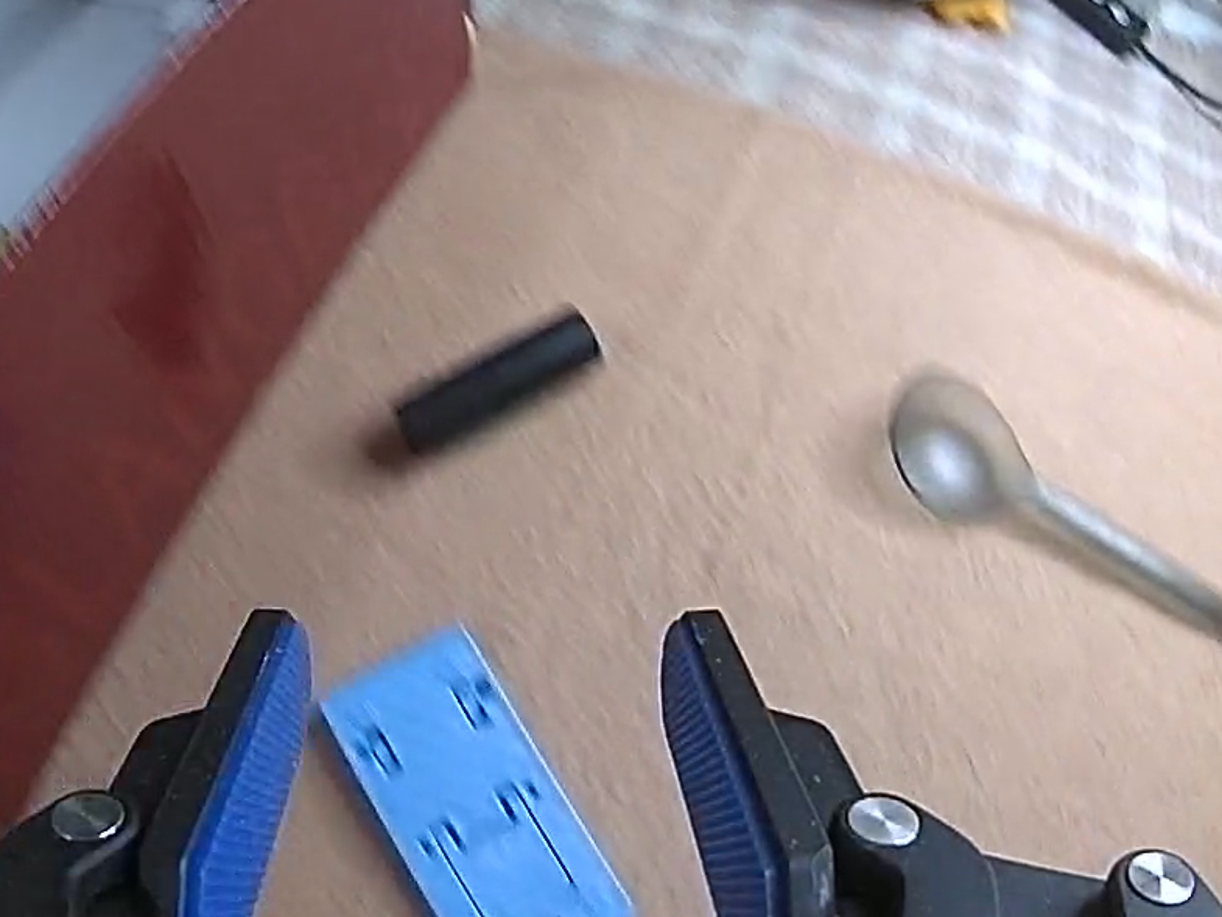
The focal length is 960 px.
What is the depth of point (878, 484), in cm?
22.7
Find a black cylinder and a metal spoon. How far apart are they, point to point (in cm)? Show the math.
Black cylinder: at (508, 377), depth ~ 23.3 cm
Metal spoon: at (958, 455), depth ~ 21.9 cm
Gap across the image ~ 11.4 cm
Depth gap = 23.3 - 21.9 = 1.4 cm
Distance = sqrt(gap across the image**2 + depth gap**2) = sqrt(11.4**2 + 1.4**2) = 11.5 cm
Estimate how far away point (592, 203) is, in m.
0.28
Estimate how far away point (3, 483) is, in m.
0.16
